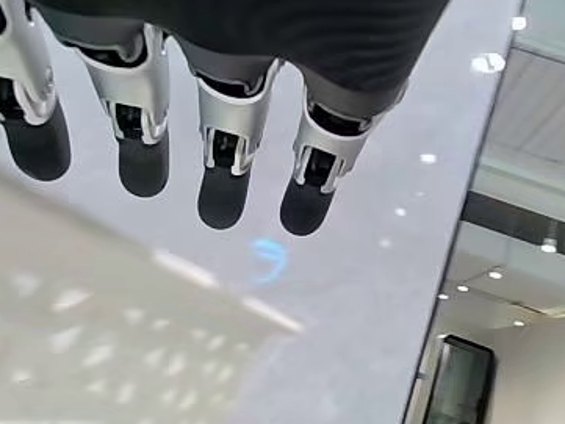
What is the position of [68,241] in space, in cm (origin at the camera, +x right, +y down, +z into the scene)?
(-8.5, 1.2, 21.4)

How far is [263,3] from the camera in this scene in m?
0.06

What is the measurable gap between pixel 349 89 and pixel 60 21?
0.138 feet

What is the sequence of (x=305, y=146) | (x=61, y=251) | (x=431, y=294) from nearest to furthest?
(x=305, y=146) → (x=61, y=251) → (x=431, y=294)

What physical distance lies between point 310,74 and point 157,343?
170mm

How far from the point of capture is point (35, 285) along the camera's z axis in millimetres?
195

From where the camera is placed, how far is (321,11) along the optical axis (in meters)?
0.06

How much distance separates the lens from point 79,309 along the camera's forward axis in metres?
0.20

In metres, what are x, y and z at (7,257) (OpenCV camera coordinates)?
(-0.097, 0.016, 0.193)

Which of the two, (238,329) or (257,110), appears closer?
(257,110)

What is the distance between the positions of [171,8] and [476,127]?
1.939 feet

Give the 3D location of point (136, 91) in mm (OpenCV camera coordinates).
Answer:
(-39, -33, 141)

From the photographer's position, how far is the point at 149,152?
6.43 inches

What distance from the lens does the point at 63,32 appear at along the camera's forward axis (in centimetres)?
7.8

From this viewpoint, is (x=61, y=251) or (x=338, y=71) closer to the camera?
(x=338, y=71)

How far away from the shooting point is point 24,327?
7.22 inches

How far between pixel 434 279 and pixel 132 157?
44.1 centimetres

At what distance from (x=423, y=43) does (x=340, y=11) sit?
0.02 meters

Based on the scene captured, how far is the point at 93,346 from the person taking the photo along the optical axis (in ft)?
0.64

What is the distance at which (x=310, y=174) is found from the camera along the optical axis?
13.5 centimetres

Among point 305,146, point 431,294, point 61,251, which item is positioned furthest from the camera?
point 431,294

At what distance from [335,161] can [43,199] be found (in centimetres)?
14.7
